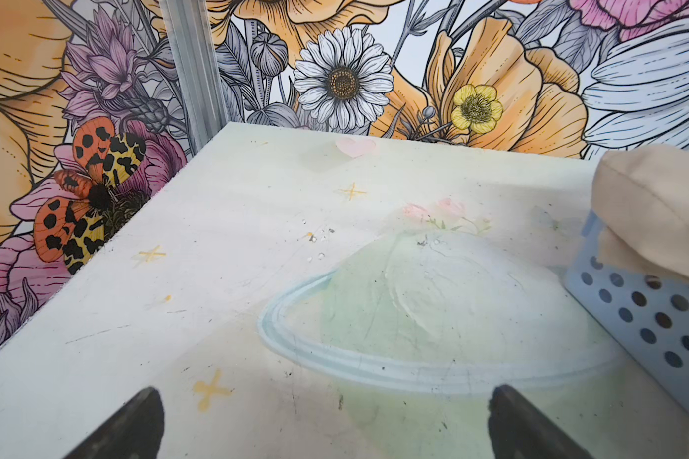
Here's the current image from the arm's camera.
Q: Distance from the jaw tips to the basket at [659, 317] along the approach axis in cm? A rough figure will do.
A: About 9 centimeters, forward only.
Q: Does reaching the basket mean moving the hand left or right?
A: right
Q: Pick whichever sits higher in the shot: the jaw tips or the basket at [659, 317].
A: In the shot, the basket at [659, 317] appears higher than the jaw tips.
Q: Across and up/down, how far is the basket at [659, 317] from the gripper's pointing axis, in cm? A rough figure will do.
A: It's 20 centimeters to the right and 5 centimeters down.
